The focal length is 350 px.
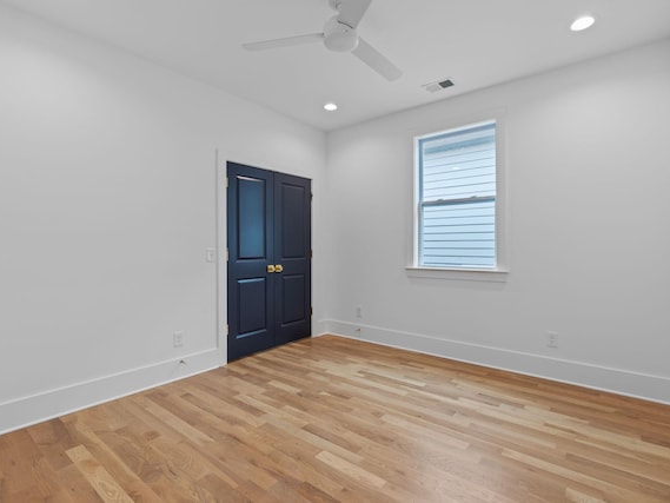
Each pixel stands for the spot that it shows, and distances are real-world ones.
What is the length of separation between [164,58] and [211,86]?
527 mm

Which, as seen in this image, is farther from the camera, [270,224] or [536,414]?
[270,224]

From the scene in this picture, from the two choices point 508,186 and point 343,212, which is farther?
point 343,212

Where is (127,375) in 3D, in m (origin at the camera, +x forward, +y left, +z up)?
(2.92, 1.69, -1.01)

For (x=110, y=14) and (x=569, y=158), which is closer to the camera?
(x=110, y=14)

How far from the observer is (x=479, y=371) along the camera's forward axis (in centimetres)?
325

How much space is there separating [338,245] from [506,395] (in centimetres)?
270

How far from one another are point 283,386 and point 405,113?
10.6ft

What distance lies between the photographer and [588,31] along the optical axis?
8.07 feet

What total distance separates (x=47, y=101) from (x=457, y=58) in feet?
10.3

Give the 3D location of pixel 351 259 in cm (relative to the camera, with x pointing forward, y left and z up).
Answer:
(457, -23, -11)

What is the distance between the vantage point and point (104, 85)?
282 centimetres

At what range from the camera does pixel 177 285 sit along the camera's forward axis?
3258 millimetres

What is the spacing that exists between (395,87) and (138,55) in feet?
7.55

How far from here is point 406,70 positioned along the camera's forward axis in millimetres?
3103

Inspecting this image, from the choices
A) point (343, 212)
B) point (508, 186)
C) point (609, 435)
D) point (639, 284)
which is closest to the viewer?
point (609, 435)

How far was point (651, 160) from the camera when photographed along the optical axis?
8.47ft

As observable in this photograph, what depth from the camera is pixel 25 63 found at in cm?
247

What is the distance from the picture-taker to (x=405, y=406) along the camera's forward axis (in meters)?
2.55

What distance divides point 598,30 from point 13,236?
14.2ft

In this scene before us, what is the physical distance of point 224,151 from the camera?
11.8 ft

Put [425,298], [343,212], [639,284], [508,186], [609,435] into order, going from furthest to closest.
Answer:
[343,212] → [425,298] → [508,186] → [639,284] → [609,435]

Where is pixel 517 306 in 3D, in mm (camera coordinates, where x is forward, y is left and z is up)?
(3223, -1744, -527)
